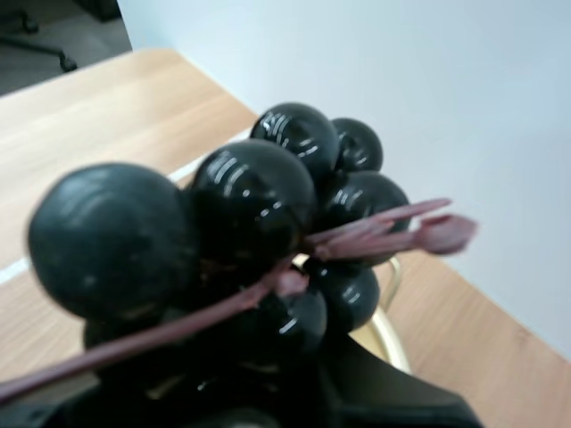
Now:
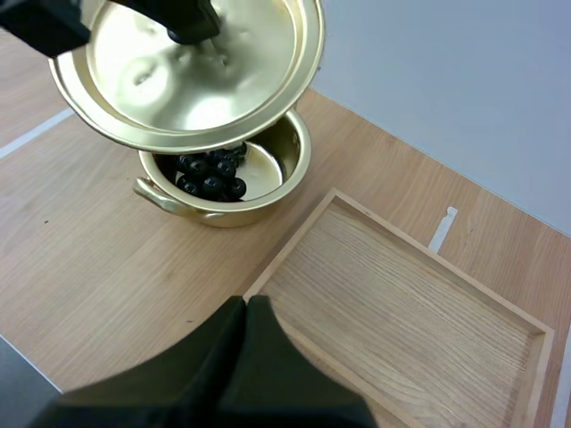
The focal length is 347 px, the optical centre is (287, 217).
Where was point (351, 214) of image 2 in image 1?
out of view
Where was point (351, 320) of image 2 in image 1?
out of view
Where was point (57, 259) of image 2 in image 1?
out of view
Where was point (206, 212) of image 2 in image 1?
out of view
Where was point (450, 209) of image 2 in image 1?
out of view
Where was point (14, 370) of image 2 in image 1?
out of view
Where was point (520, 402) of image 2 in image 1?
out of view
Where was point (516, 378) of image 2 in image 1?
out of view
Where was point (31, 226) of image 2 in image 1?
out of view
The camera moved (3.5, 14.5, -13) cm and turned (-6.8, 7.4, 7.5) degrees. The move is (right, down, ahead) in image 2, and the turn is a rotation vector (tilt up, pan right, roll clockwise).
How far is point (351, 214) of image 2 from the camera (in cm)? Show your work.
Match in image 1: out of view, so can't triangulate
Depth by eye ≈ 38.1 cm
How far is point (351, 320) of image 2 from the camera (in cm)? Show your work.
Match in image 1: out of view, so can't triangulate
Depth by eye ≈ 32.5 cm
